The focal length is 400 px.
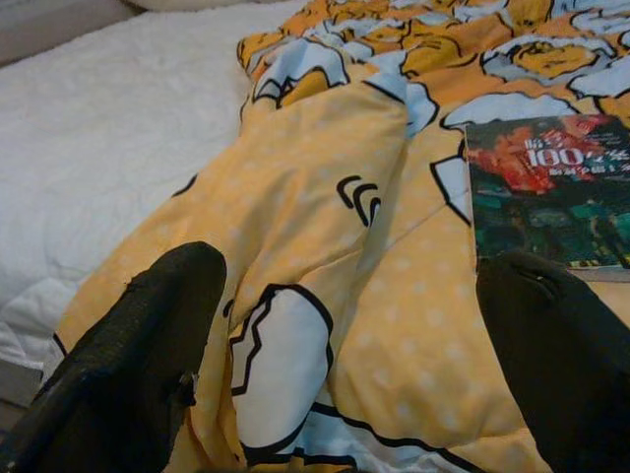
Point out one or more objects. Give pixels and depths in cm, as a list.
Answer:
- book [551,188]: 34.0 cm

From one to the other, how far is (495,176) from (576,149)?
3.20 inches

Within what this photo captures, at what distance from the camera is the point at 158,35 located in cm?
107.3

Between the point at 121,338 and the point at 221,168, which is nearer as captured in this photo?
the point at 121,338

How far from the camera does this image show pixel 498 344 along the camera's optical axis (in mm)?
90

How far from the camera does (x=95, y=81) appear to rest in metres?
0.833

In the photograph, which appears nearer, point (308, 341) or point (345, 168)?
point (308, 341)

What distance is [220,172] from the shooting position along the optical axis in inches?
14.25

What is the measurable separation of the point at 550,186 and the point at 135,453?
1.207 feet

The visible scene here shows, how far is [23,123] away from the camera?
702 millimetres

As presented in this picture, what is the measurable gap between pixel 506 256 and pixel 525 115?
0.413m

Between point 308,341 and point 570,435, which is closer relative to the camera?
point 570,435

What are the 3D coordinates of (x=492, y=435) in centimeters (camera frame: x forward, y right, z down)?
(25.0, 10.9, 12.4)

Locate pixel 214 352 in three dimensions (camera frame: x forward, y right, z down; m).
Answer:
(0.299, -0.078, 0.087)

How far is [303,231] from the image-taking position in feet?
0.978

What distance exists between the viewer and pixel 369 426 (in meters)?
0.275

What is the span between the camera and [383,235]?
331mm
